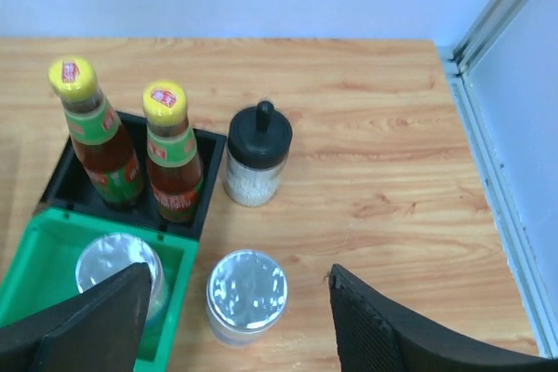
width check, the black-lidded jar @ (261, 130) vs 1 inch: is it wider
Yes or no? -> Yes.
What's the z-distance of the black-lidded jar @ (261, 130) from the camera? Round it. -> The black-lidded jar @ (261, 130) sits about 15 inches away.
